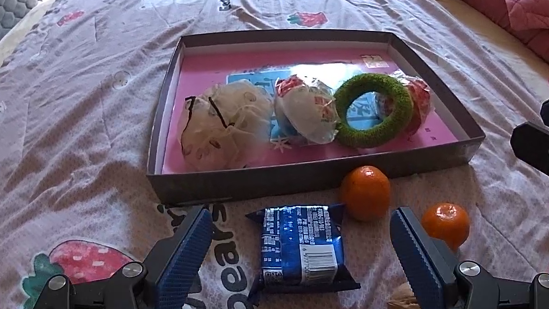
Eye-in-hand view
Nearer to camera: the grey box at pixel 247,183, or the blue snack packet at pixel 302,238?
The blue snack packet
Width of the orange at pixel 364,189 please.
0.036m
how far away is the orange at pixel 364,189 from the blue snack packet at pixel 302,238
0.056m
